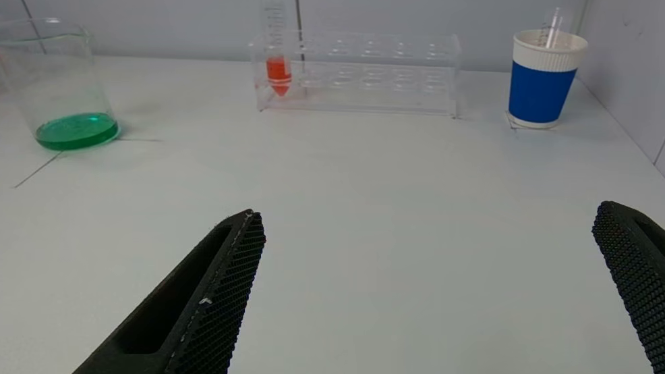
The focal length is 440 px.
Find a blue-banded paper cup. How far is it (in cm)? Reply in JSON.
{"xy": [543, 65], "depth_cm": 45.2}
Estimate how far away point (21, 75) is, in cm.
38.2
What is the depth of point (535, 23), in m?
0.634
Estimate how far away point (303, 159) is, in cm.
43.1
